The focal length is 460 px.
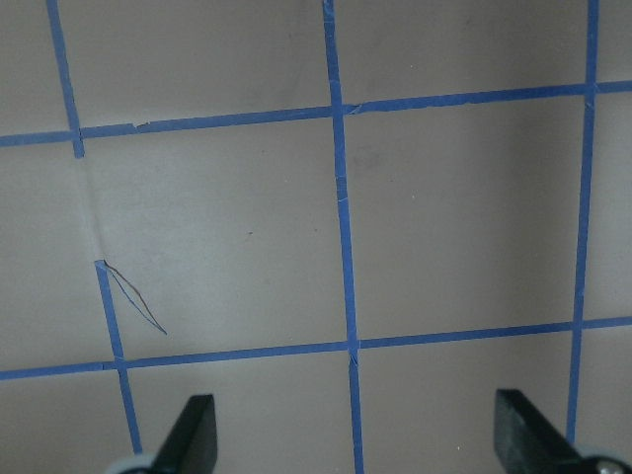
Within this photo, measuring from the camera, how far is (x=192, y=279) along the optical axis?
0.464 meters

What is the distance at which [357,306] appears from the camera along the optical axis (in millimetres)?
475

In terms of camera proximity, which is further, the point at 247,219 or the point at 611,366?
the point at 611,366

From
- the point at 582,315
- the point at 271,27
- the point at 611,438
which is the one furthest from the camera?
the point at 611,438

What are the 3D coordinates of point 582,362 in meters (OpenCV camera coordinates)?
(0.284, 0.141, 0.496)

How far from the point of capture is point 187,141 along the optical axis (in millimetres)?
432

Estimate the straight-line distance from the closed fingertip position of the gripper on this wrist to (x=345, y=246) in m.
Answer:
0.304

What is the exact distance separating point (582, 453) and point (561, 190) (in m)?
0.313

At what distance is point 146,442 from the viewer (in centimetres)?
50.8

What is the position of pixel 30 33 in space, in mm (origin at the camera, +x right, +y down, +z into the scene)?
(-262, -181, 407)

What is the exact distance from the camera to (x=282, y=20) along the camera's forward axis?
0.409 m

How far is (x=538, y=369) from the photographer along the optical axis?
1.630ft

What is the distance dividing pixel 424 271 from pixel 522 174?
5.31 inches

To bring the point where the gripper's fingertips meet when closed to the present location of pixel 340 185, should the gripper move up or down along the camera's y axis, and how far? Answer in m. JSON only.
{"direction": "up", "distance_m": 0.108}

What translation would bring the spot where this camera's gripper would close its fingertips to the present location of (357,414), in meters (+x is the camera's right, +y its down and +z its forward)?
(0.029, 0.140, 0.346)

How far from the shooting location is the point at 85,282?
0.462 meters

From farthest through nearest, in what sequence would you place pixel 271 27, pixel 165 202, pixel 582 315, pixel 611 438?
pixel 611 438 > pixel 582 315 > pixel 165 202 > pixel 271 27

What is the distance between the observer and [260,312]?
0.474 metres

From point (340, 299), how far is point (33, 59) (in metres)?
0.367

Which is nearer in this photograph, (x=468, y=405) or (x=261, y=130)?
(x=261, y=130)

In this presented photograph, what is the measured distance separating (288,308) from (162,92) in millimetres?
243

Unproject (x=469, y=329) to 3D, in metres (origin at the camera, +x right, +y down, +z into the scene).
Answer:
(0.156, 0.101, 0.484)

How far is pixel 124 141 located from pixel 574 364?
1.706 ft

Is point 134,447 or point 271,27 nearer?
point 271,27

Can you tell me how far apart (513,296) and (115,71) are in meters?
0.447

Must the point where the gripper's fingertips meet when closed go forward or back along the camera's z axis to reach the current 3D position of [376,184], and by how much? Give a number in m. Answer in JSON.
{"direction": "forward", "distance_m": 0.286}

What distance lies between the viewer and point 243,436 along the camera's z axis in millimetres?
509
